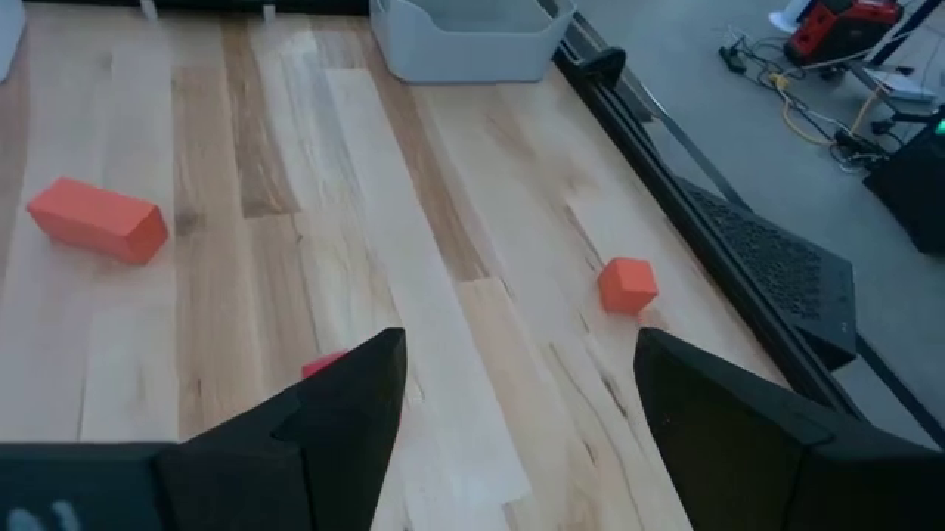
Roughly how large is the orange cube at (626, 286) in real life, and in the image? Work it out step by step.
Physical span ≈ 4.2 cm
Edge pixels: (598, 286), (656, 286)
Span in pixels = 656 - 598 = 58 px
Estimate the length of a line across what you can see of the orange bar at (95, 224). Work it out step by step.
Physical span ≈ 4.0 cm
Edge pixels: (88, 250), (107, 189)
Span in pixels = sqrt((107 - 88)^2 + (250 - 189)^2) = 64 px
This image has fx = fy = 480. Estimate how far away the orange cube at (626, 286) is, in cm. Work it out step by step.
Depth = focal length * physical span / span in pixels = 480 * 4.2 / 58 = 34.8 cm
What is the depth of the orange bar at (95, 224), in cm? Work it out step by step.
Depth = focal length * physical span / span in pixels = 480 * 4.0 / 64 = 30.0 cm
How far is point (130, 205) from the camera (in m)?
0.29
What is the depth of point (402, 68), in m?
0.47
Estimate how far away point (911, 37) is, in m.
3.03
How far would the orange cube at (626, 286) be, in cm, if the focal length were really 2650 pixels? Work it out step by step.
Depth = focal length * physical span / span in pixels = 2650 * 4.2 / 58 = 191.9 cm
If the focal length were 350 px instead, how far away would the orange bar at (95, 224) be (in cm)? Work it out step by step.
Depth = focal length * physical span / span in pixels = 350 * 4.0 / 64 = 21.9 cm
